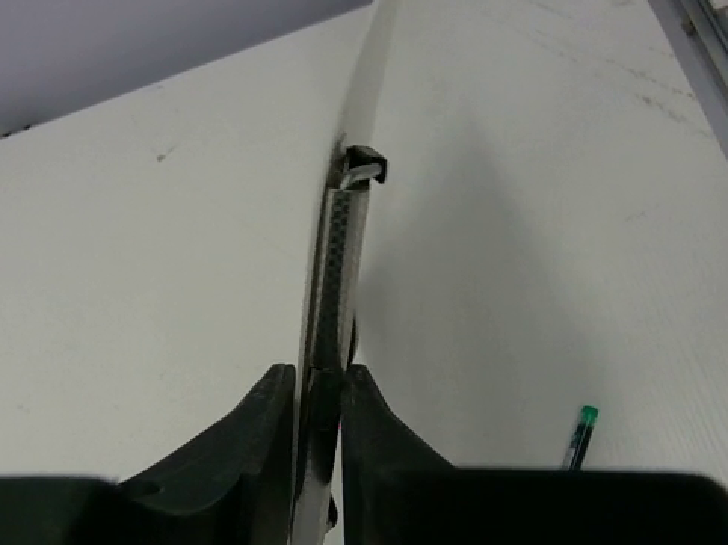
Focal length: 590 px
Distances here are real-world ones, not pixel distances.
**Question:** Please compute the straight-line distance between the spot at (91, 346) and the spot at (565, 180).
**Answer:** Just about 40.7 cm.

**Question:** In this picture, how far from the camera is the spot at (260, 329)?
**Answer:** Estimated at 45.6 cm.

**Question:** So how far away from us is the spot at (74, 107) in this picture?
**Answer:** Depth: 70.2 cm.

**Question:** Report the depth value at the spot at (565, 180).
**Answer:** I'd estimate 44.4 cm.

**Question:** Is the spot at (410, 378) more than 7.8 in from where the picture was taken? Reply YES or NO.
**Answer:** YES.

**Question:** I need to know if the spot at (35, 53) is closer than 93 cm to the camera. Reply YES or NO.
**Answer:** YES.

